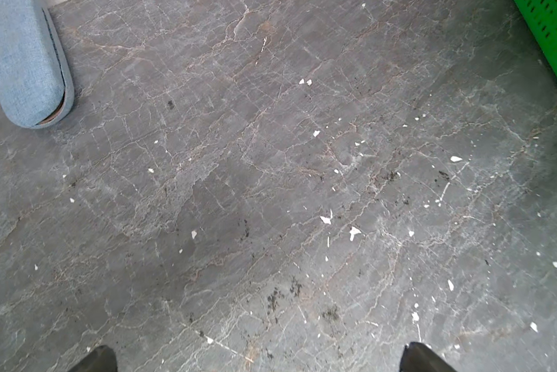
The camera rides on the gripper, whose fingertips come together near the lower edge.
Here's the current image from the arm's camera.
The blue-grey case at 26,51 relative to the end effector axis, up/down, as seen from the wrist camera?
Answer: Up 82mm.
Give the lateral move that would center the gripper on the blue-grey case at 26,51.
Answer: Left 209mm.
gripper pushed 300mm where it points... still short of the blue-grey case at 26,51?
Answer: No.
